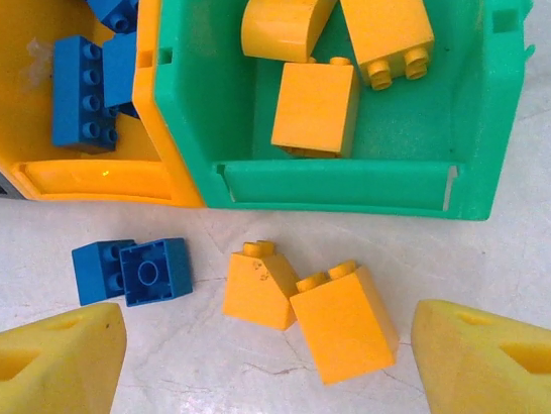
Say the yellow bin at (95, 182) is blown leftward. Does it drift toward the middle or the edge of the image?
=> the edge
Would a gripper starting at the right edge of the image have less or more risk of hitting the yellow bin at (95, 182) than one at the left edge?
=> less
